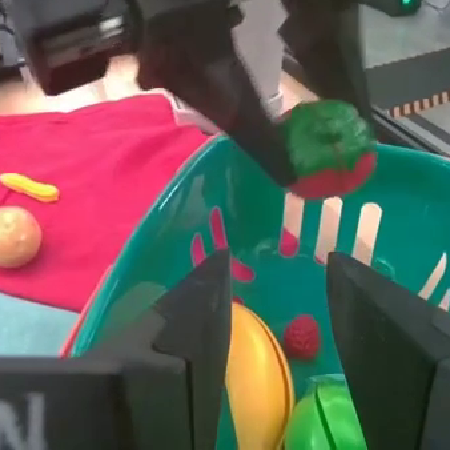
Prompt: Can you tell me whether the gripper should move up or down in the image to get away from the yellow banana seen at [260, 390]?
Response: up

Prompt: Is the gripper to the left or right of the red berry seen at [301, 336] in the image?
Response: left

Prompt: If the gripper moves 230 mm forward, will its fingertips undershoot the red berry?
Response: no

